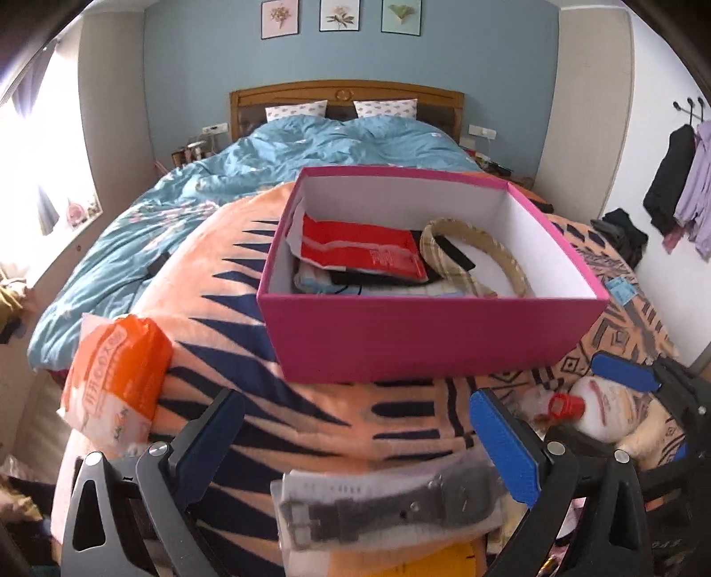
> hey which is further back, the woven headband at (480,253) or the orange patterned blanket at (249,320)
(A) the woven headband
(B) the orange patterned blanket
(A) the woven headband
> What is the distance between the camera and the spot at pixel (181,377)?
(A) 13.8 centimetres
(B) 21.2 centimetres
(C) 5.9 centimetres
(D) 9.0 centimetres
(B) 21.2 centimetres
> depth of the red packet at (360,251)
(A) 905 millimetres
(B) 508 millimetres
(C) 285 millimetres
(C) 285 millimetres
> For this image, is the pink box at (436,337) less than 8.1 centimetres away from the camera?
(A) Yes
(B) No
(B) No
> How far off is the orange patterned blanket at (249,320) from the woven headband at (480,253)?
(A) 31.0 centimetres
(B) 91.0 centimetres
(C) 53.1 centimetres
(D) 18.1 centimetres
(A) 31.0 centimetres
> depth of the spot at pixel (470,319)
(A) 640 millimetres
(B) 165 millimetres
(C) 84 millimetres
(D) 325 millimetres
(B) 165 millimetres
